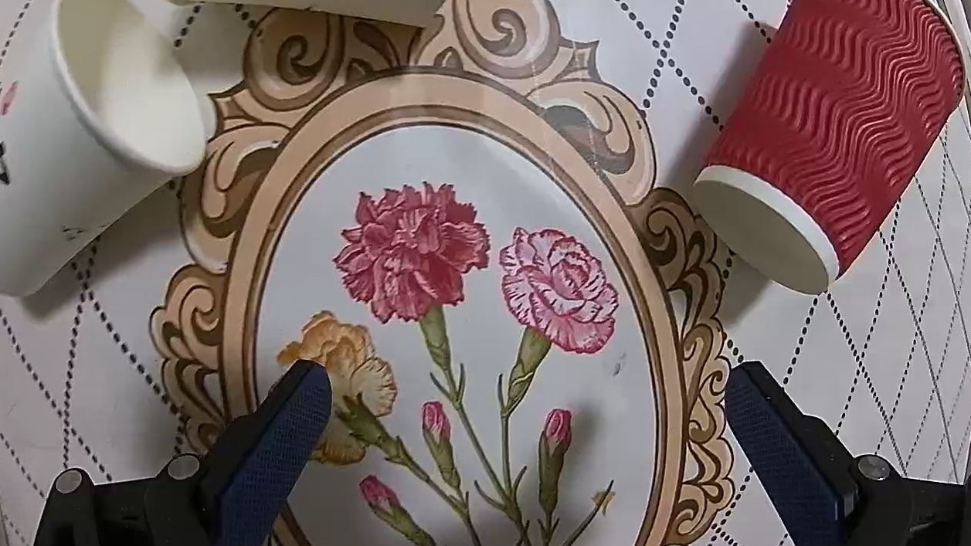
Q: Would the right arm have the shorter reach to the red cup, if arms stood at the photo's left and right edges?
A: yes
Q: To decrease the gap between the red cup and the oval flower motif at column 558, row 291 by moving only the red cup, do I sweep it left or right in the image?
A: left
